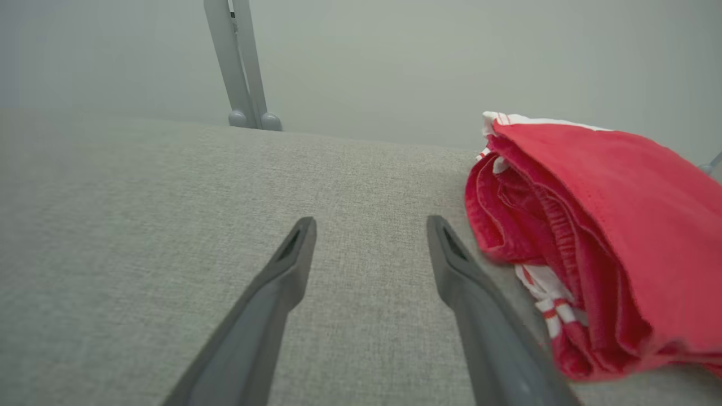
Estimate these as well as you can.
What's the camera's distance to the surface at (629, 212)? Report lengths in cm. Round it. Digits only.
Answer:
11
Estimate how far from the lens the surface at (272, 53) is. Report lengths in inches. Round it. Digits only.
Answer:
20
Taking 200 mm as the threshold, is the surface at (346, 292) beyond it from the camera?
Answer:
nope
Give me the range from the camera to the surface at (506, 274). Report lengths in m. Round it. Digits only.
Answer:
0.16
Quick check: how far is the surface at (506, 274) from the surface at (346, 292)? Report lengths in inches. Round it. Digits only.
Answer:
4
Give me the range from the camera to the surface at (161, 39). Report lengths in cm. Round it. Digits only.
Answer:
50
